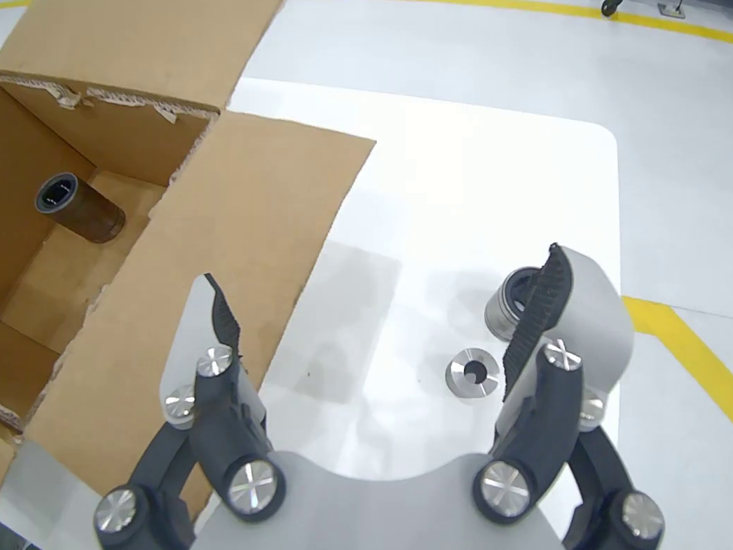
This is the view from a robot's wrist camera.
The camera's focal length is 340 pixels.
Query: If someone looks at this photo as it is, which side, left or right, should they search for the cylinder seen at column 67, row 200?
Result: left
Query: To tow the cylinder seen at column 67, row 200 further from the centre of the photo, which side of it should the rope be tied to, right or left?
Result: left
